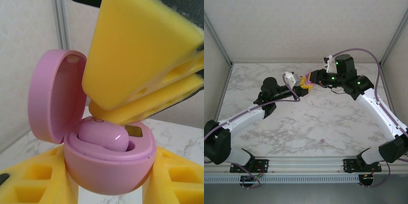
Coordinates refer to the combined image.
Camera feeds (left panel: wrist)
- object length the bud @ (102,135) (cm): 2
